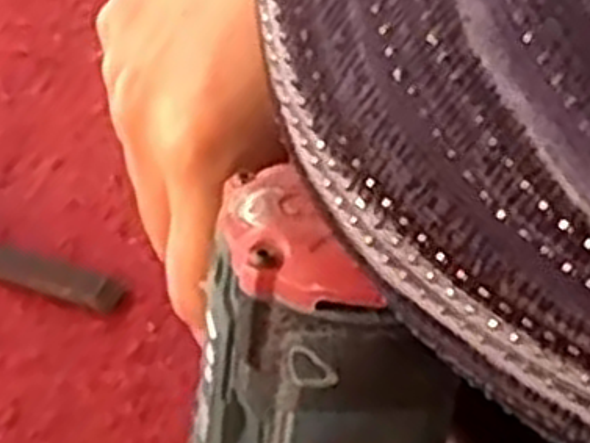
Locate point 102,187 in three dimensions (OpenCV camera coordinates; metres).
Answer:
(-0.089, -0.016, 0.519)

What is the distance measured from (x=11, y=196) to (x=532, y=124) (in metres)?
0.413

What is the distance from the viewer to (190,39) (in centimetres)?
27.4

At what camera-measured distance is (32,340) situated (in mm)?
453

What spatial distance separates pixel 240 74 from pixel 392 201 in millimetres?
115

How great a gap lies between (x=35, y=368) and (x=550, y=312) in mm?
331

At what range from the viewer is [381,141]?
0.152 m

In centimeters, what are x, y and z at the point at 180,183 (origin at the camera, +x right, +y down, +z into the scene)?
(-2.7, -0.9, 26.4)

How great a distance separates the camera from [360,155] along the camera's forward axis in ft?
0.513

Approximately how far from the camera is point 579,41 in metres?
0.122

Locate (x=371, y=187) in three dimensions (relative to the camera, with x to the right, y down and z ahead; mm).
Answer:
(11, -5, 157)

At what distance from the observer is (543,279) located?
0.461 feet

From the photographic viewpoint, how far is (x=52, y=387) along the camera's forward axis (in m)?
0.437

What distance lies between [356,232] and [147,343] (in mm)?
299

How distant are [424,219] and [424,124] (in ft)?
0.046

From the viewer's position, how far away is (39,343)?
0.452 meters

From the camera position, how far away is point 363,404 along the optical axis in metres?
0.217
